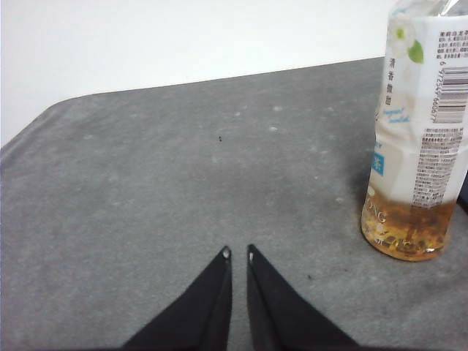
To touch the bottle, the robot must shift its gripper 11.1 centimetres right, 0.7 centimetres up and 9.2 centimetres forward.
